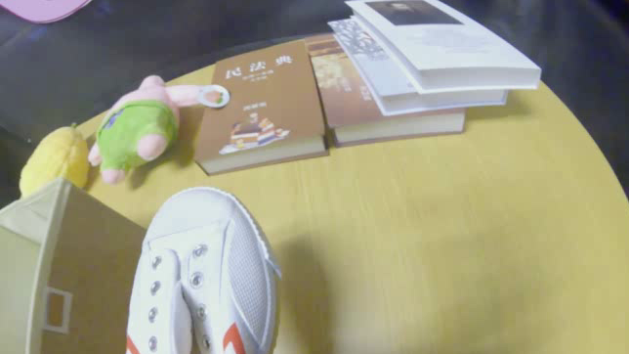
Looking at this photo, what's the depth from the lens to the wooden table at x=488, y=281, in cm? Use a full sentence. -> The wooden table at x=488, y=281 sits 27.1 cm from the camera.
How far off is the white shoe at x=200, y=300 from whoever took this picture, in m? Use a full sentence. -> The z-distance from the camera to the white shoe at x=200, y=300 is 0.135 m.
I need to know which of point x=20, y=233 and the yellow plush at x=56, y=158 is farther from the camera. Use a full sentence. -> When point x=20, y=233 and the yellow plush at x=56, y=158 are compared by camera distance, the farther is the yellow plush at x=56, y=158.
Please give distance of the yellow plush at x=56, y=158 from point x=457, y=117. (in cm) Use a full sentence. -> Going straight from the yellow plush at x=56, y=158 to point x=457, y=117 covers 62.0 cm.
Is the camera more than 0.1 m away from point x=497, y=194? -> yes
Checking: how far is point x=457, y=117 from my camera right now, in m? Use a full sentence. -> Point x=457, y=117 has a depth from the camera of 0.361 m.
